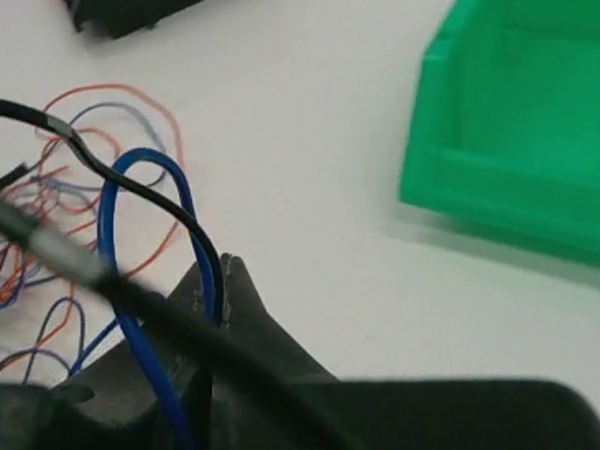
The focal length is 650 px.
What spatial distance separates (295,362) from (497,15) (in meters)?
0.31

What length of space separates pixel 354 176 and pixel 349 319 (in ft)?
0.29

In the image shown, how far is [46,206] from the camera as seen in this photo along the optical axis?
378mm

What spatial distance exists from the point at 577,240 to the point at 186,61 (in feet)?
0.94

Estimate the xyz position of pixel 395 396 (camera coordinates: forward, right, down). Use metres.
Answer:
(0.035, 0.005, 0.009)

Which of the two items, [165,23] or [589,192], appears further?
[165,23]

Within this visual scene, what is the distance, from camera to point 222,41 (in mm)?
459

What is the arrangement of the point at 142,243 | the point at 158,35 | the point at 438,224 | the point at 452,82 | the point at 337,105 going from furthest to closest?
the point at 158,35 → the point at 337,105 → the point at 142,243 → the point at 438,224 → the point at 452,82

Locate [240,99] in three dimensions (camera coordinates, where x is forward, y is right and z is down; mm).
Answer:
(413, -39, -81)

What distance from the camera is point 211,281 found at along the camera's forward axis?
0.13 meters

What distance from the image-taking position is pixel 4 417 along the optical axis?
32 millimetres

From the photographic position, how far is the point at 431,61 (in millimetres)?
283

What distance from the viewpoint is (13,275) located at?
344mm

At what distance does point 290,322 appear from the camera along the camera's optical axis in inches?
11.87

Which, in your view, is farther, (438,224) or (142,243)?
(142,243)

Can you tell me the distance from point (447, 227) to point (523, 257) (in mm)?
37

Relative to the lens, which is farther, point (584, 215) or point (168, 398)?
point (584, 215)

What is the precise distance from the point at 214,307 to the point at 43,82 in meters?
0.41

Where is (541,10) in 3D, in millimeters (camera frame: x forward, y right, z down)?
(379, 138, -124)

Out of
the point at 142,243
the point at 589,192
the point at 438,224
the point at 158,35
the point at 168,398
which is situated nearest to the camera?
the point at 168,398

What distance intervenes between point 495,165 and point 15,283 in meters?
0.25

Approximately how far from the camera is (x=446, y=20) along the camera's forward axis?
0.980ft

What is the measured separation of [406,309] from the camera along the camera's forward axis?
0.30 metres
